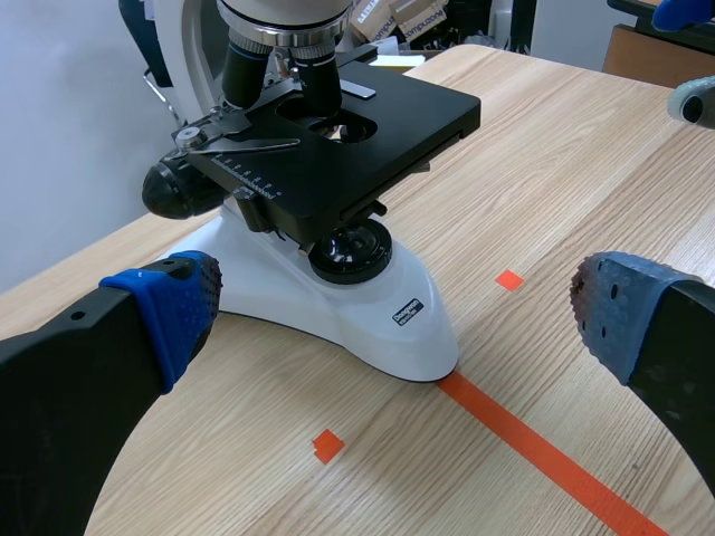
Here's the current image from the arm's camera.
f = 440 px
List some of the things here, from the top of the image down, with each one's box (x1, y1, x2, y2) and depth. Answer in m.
1. white and black microscope: [143, 0, 480, 382]; 0.243 m
2. brown cardboard box: [603, 25, 715, 88]; 0.909 m
3. orange tape square: [496, 270, 524, 291]; 0.398 m
4. orange tape strip: [438, 372, 667, 536]; 0.262 m
5. orange tape square: [313, 429, 345, 465]; 0.315 m

